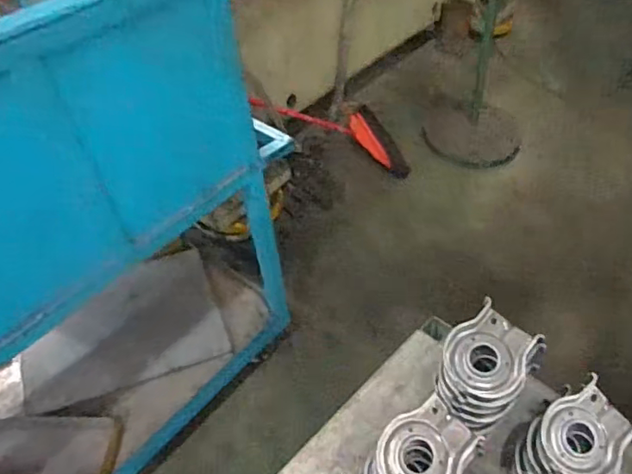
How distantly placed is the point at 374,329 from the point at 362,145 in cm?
80.5

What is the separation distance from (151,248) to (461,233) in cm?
126.9

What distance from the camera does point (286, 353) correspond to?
1.694 meters

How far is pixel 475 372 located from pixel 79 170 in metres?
0.664

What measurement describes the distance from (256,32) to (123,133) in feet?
3.523

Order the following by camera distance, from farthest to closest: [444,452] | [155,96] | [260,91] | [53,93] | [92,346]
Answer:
[260,91] > [92,346] > [155,96] > [53,93] > [444,452]

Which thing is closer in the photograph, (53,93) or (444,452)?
(444,452)

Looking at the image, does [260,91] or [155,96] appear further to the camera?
[260,91]

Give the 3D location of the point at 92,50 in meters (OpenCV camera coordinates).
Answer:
(-0.295, -0.251, 0.844)

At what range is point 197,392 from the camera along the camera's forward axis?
56.97 inches

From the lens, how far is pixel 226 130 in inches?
43.00

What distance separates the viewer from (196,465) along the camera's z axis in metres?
1.491

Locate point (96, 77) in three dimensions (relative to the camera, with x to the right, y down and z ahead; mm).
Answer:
(-299, -219, 864)

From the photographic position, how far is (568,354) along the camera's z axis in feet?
5.954

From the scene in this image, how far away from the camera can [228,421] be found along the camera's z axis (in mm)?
1553

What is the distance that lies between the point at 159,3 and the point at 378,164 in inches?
53.49

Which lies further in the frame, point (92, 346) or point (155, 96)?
point (92, 346)

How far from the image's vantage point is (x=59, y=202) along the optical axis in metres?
0.904

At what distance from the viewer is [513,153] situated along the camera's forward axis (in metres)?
2.294

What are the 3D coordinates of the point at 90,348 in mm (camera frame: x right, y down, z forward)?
(-577, 307, 1532)

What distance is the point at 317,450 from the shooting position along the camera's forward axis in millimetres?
722

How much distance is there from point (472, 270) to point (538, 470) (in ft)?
4.719

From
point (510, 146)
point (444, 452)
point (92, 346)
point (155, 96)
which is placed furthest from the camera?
point (510, 146)
